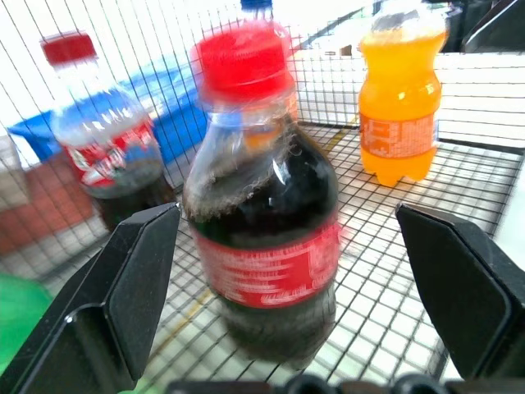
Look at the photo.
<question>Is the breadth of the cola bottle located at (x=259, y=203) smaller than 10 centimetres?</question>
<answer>Yes</answer>
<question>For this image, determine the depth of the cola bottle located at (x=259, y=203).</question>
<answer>It's 0.107 metres away.</answer>
